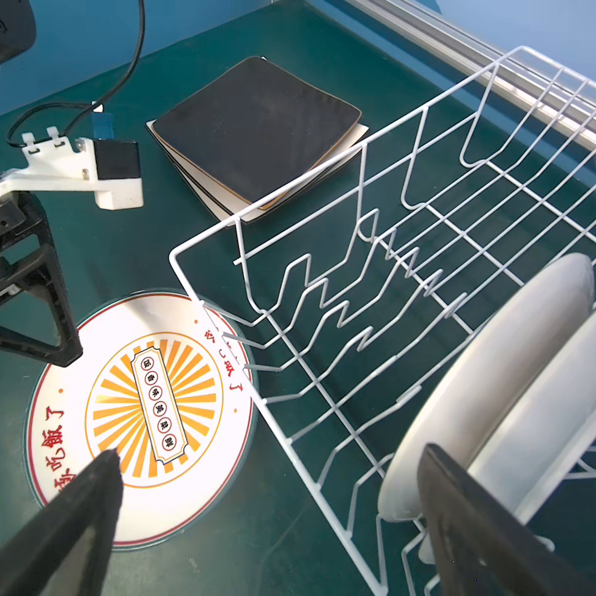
> If the gripper were to line up with the plain white plate near [543, 315], would it shift left or right?
right
> If the gripper were to line up with the larger white round plate near [175, 420], would it shift left or right?
left
> please estimate depth for the larger white round plate near [175, 420]
Say it as you would aloud.
twenty-nine centimetres
